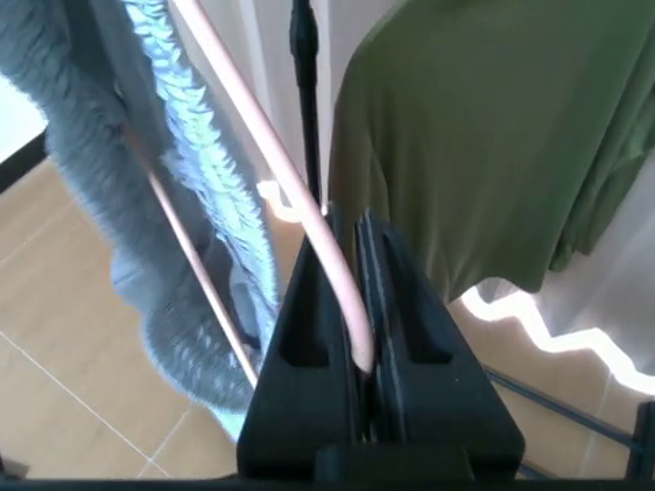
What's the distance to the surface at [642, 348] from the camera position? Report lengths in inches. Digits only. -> 40.9
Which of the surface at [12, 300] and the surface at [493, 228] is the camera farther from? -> surface at [12, 300]
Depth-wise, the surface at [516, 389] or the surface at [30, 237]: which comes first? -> surface at [516, 389]
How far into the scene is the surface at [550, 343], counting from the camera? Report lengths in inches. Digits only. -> 42.2
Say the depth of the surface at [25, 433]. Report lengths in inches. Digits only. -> 42.4
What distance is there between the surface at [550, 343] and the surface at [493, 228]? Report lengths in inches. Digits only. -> 25.0
